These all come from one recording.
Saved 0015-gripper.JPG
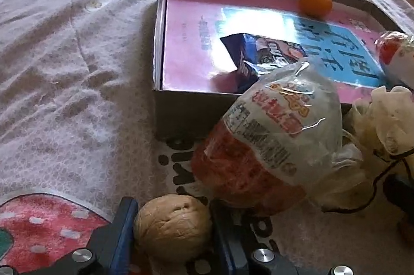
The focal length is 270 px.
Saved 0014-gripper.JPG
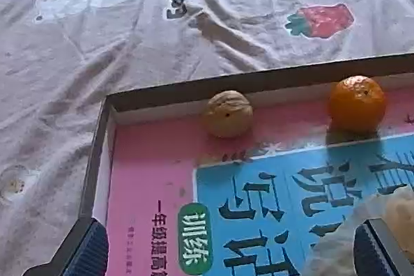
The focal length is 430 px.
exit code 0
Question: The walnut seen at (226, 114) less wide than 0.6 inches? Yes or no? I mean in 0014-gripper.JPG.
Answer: No

